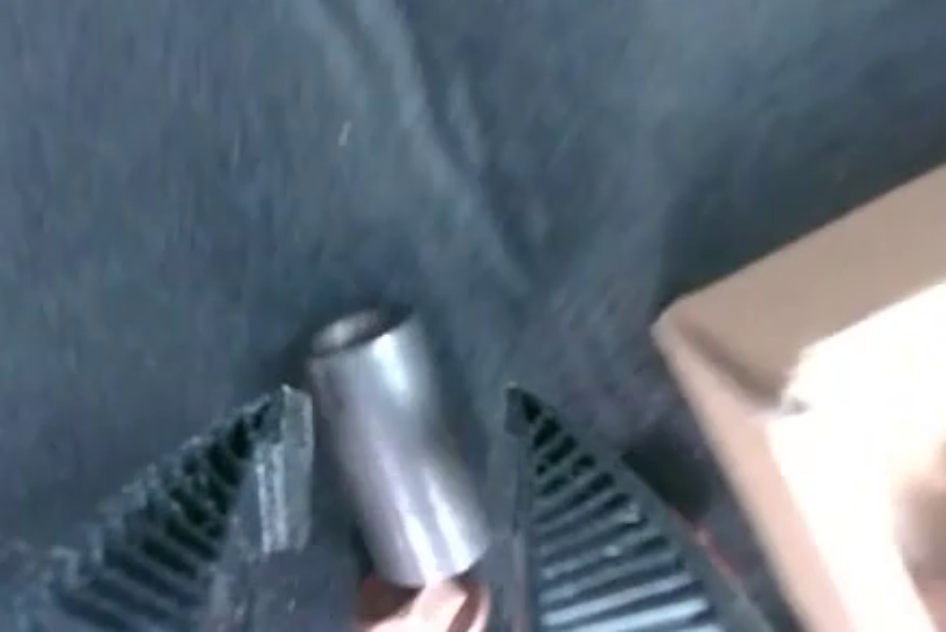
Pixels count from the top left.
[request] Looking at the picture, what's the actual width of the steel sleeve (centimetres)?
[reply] 1.6
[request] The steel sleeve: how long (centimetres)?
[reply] 3.9
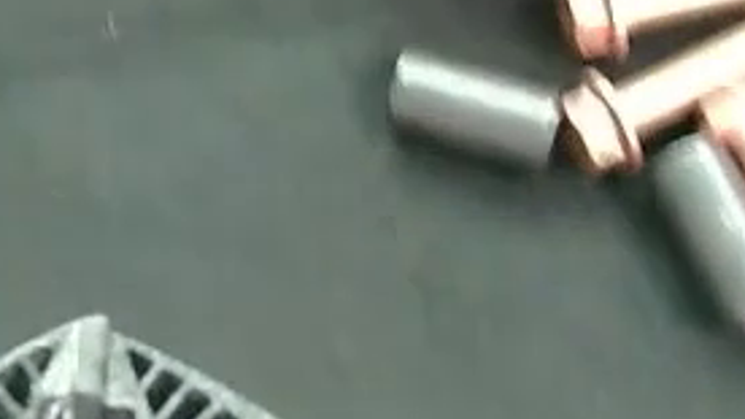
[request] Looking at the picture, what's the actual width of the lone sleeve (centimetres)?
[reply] 1.8
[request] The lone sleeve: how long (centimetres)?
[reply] 3.5
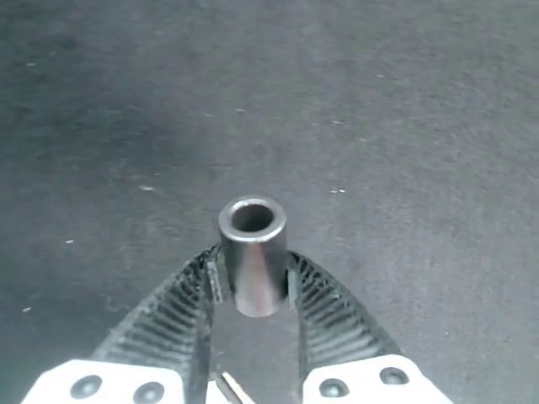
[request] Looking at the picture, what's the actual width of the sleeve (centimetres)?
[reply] 1.8
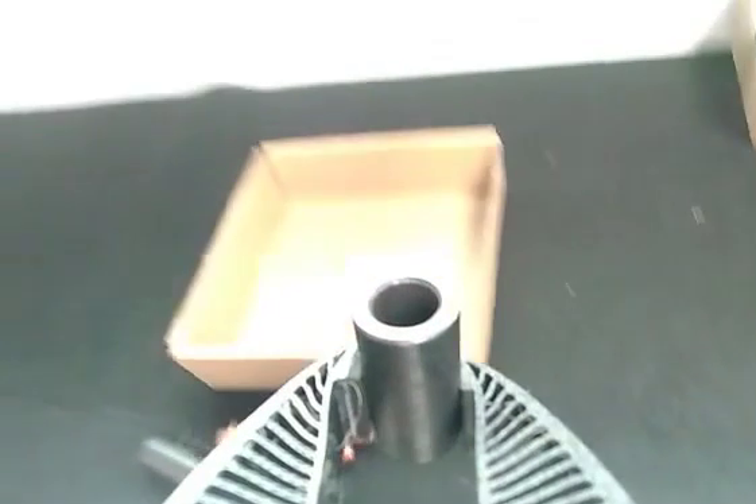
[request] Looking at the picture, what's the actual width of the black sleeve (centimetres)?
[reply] 1.9
